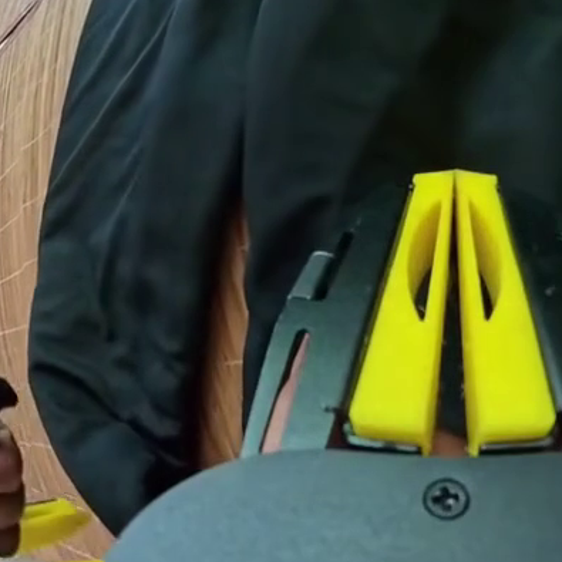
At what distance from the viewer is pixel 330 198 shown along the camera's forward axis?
0.215 metres

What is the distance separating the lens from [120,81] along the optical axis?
325 millimetres

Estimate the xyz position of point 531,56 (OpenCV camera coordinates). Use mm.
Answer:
(126, -118, 160)

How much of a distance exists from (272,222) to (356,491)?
19.3cm

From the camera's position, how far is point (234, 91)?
25.7cm

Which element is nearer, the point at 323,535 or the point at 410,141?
the point at 323,535

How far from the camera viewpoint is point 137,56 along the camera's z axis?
12.19 inches

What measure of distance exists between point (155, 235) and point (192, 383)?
0.109m

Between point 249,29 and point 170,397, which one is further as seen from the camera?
point 170,397

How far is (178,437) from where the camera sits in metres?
0.323

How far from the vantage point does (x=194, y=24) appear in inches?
10.54

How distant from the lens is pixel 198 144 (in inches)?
10.85

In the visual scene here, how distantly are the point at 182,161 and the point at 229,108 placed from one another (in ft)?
0.169

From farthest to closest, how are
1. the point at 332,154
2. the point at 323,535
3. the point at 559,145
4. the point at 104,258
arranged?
the point at 104,258, the point at 332,154, the point at 559,145, the point at 323,535

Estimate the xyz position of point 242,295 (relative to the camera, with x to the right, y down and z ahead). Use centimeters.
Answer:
(-2.7, 1.0, 28.9)

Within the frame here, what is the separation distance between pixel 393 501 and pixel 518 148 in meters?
0.184

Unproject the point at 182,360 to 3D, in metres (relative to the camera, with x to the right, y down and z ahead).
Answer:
(-0.074, 0.059, 0.309)

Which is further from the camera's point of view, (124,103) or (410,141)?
(124,103)

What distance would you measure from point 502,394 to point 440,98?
0.578ft

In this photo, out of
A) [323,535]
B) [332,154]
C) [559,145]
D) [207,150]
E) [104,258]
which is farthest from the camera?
[104,258]

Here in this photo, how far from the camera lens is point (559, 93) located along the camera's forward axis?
154 millimetres

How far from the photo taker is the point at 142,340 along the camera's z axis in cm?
33.2

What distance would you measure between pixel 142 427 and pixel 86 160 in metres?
0.226
